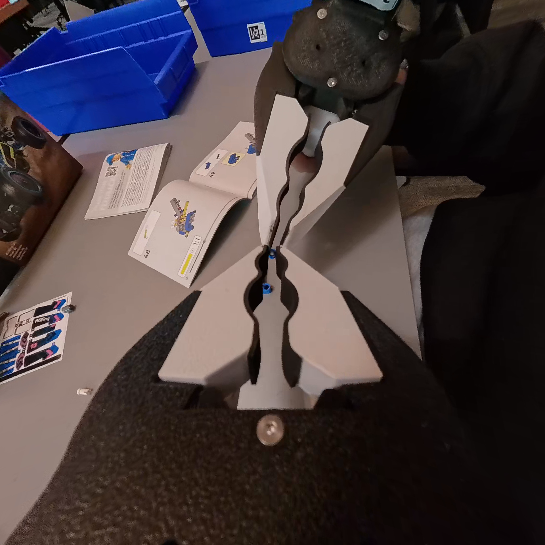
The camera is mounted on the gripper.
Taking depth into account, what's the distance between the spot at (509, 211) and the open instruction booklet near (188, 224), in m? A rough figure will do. Around 0.30 meters
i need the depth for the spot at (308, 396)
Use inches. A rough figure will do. Around 7 inches
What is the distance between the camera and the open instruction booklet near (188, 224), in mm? Around 252 millimeters
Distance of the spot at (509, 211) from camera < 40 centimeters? Yep
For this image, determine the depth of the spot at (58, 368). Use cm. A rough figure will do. Around 22 centimeters
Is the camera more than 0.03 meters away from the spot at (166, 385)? Yep
